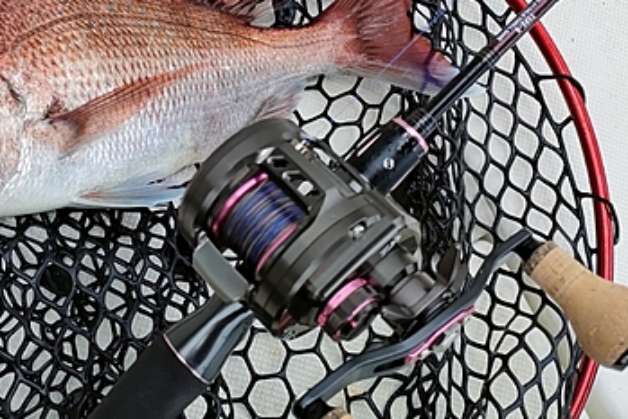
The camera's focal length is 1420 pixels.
[INFO] the baitcasting reel near (308, 238) range from camera (cm): 45.4
[INFO] Distance (the pink fish body near (105, 83), the baitcasting reel near (308, 238)) (cm): 15.5
